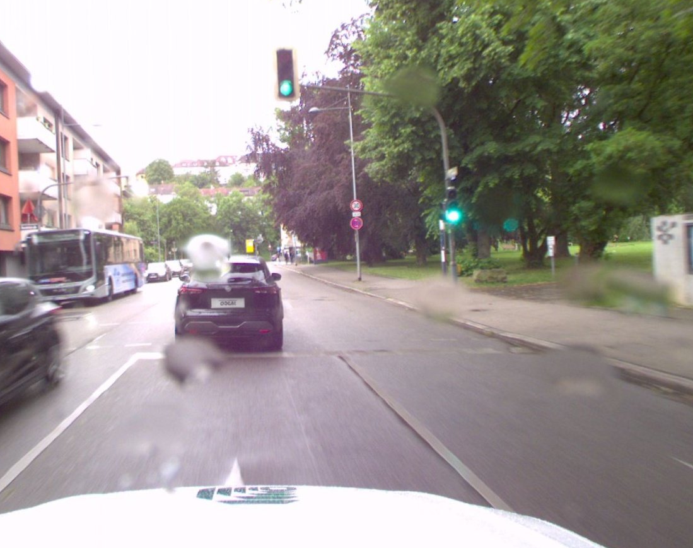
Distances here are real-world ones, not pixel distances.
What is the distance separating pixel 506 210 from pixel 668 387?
66.0 feet

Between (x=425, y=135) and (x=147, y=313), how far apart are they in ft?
46.4

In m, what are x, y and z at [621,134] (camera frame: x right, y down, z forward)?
(9.06, -4.72, 22.76)

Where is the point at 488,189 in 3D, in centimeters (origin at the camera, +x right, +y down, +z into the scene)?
(543, -340, 2609)

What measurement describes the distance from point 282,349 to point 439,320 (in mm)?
5433

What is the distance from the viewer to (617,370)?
8702mm

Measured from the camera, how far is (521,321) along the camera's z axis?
13.4 metres

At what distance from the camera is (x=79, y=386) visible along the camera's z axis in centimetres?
713

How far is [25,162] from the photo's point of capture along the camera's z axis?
1287 inches

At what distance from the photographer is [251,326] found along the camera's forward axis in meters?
9.46

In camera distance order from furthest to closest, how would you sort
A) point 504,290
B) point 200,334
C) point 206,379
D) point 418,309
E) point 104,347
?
point 504,290
point 418,309
point 104,347
point 200,334
point 206,379

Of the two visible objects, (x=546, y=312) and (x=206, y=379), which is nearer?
(x=206, y=379)

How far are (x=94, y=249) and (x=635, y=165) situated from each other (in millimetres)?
18633

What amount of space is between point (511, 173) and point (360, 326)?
14492 millimetres

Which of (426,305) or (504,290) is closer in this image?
(426,305)

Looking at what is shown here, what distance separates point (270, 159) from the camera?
58.5 m

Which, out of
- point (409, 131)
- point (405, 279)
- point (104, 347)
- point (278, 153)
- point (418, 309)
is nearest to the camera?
point (104, 347)

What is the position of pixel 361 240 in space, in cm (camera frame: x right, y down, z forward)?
(72, -252, 4655)

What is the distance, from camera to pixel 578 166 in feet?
81.6

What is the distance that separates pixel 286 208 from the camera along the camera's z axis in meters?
51.5

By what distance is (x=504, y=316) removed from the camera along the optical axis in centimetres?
1427

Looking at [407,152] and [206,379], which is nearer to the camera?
[206,379]

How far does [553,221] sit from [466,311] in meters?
12.7
